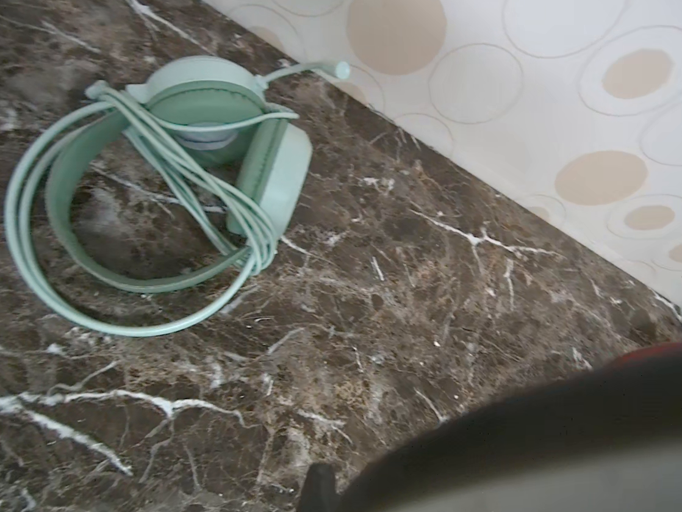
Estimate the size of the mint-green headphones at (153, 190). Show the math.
True size ≈ 20.8 cm
Endpoints: (97, 329), (207, 57)
Size in pixels = √((207 − 97)² + (329 − 57)²) = 293 px
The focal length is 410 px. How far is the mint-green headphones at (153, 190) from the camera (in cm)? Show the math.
Distance from the camera = focal length × true size ÷ size in pixels = 410 × 20.8 ÷ 293 = 29.1 cm
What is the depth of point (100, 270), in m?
0.301
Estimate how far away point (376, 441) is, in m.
0.393
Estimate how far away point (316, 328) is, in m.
0.397
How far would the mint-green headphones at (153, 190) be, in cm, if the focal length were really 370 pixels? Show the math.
Distance from the camera = focal length × true size ÷ size in pixels = 370 × 20.8 ÷ 293 = 26.3 cm
